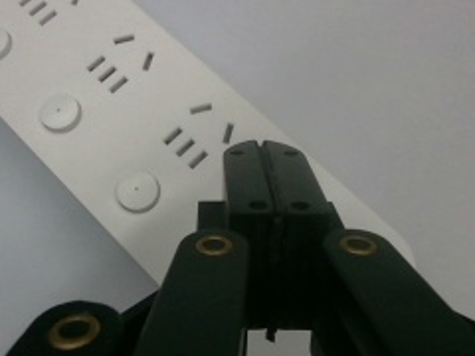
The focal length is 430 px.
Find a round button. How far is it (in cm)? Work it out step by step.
Location: (137, 188)
Edge pixels: (119, 202), (159, 185)
Size in the image = √((159 - 119)² + (202 - 185)²) = 43 px
Physical size ≈ 1.5 cm
Depth = focal length · physical size / size in the image = 430 · 1.5 / 43 = 15.0 cm
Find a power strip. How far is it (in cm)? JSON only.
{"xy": [129, 117], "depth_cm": 15.6}
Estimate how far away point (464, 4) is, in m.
0.203
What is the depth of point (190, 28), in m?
0.203
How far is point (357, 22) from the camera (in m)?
0.202
